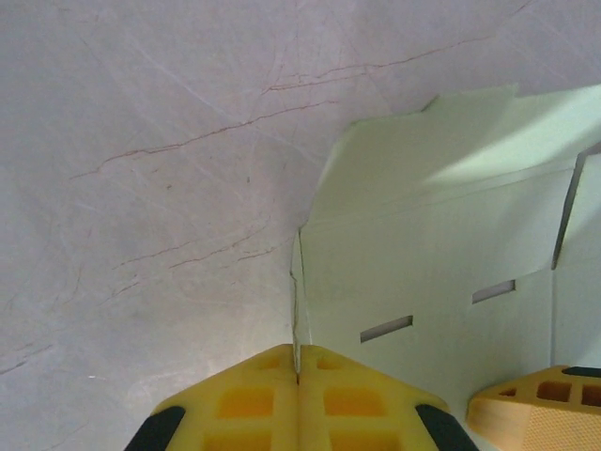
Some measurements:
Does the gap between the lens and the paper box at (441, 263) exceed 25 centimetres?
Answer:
no
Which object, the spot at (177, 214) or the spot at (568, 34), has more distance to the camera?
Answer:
the spot at (568, 34)
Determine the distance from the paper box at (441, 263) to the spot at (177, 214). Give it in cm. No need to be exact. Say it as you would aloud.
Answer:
nine centimetres
